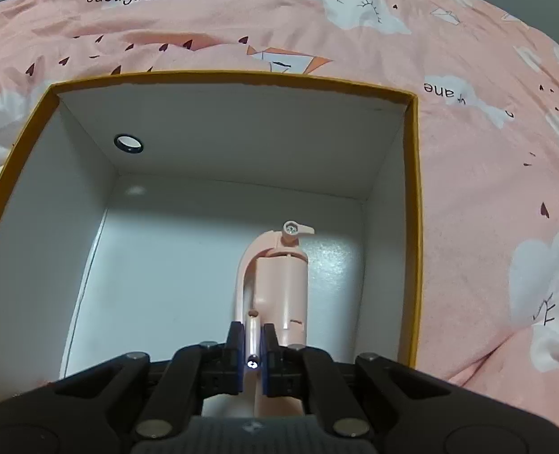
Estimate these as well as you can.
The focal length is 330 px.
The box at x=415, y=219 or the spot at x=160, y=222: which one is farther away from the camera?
spot at x=160, y=222
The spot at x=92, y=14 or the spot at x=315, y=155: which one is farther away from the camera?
spot at x=92, y=14
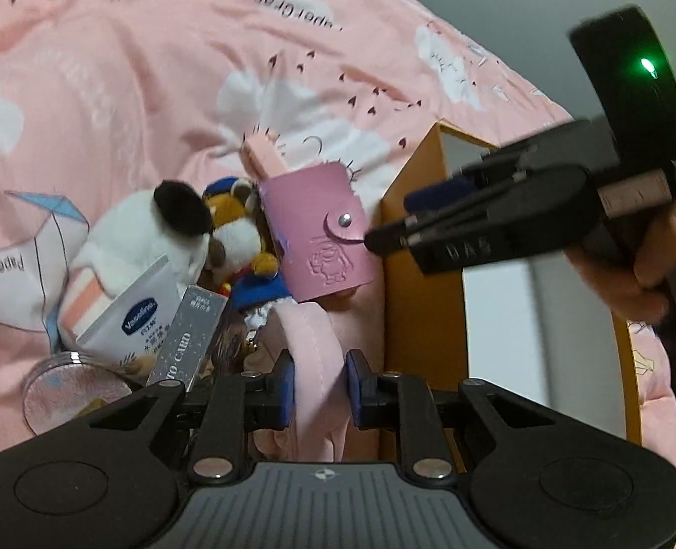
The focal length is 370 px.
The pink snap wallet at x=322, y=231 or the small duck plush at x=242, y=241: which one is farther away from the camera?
pink snap wallet
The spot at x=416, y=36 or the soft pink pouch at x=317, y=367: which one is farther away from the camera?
spot at x=416, y=36
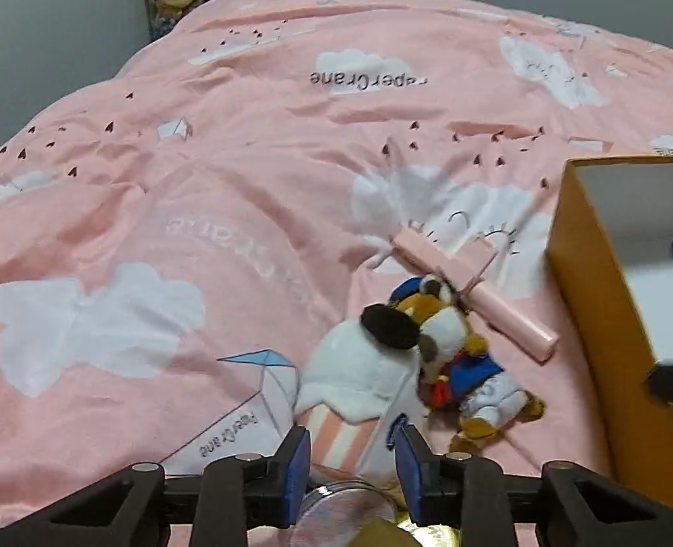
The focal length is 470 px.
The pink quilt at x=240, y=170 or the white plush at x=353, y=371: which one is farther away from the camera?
pink quilt
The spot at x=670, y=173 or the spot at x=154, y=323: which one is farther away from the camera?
spot at x=670, y=173
